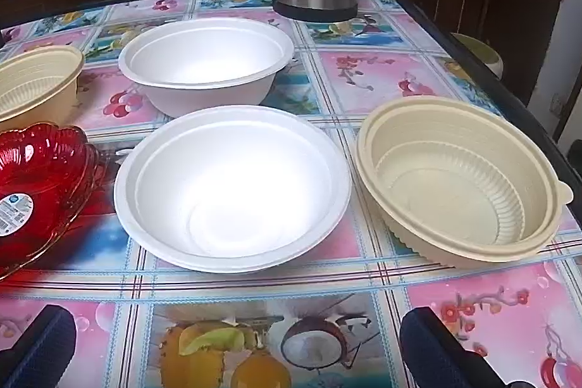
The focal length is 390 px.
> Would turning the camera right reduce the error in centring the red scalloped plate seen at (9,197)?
no
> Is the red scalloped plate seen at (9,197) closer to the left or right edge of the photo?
left
